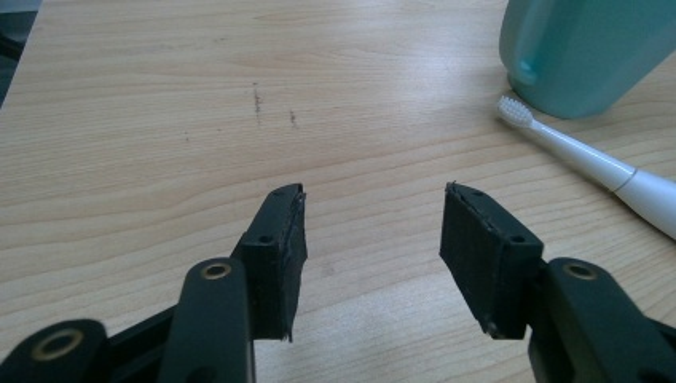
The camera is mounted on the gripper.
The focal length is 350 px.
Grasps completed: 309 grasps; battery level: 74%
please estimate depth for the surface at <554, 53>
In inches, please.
7.8 inches
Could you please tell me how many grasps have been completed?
So far, 309 grasps have been completed.
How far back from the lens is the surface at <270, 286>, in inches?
2.9 inches
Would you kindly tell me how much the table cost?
Sorry, I can't tell its price.
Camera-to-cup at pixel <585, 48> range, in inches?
7.4 inches
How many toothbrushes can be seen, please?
Just one toothbrush.
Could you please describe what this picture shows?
Two black gripper fingers reach over a light wooden table, with a white toothbrush and a teal cup-like container on the right.
